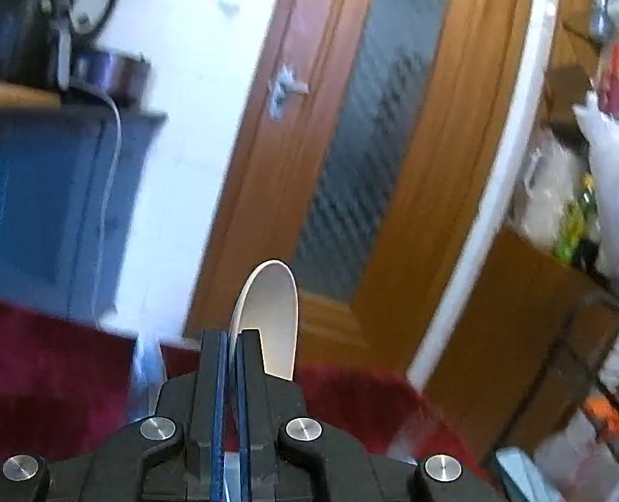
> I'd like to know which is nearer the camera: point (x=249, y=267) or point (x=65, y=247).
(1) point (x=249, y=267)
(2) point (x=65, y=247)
(2)
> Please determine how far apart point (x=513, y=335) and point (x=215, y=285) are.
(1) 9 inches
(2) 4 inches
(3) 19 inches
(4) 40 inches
(4)
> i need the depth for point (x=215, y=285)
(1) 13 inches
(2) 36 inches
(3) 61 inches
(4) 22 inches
(3)
